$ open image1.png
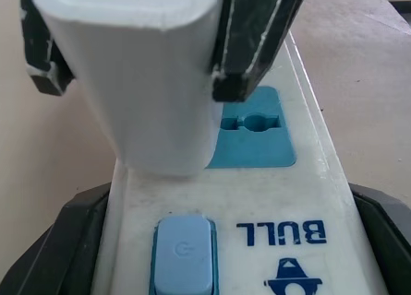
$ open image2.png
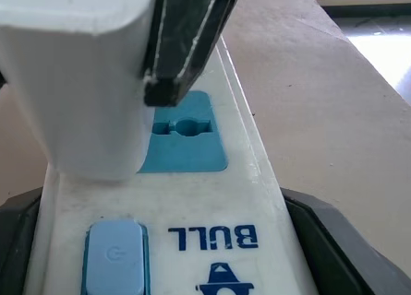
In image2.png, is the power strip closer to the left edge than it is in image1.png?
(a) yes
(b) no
a
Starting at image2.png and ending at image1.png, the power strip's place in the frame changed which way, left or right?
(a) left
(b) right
b
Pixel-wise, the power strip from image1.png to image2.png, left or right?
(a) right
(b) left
b
